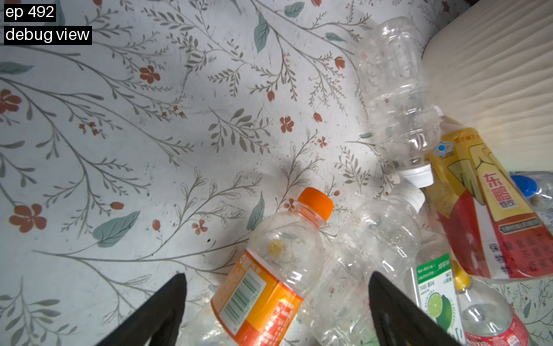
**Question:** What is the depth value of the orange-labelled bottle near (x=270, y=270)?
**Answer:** 5.2 in, roughly.

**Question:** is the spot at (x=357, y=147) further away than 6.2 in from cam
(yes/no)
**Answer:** Yes

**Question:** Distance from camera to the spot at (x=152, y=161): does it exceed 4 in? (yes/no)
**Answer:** Yes

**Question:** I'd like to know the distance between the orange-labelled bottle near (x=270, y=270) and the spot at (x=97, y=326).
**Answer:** Looks like 5.2 in.

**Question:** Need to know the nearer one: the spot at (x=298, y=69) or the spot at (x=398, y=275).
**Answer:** Pretty sure it's the spot at (x=398, y=275).

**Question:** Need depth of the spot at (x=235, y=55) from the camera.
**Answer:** I'd say 7.5 in.

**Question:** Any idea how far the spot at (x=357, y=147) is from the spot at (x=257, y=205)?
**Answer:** Just about 5.4 in.

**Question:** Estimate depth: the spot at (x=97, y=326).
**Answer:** Around 5.5 in.

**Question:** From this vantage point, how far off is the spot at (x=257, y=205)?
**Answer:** Approximately 7.3 in.

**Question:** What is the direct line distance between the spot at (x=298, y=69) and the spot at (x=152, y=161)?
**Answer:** Best guess: 6.6 in.

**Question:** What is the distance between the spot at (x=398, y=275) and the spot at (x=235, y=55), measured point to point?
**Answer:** About 9.4 in apart.

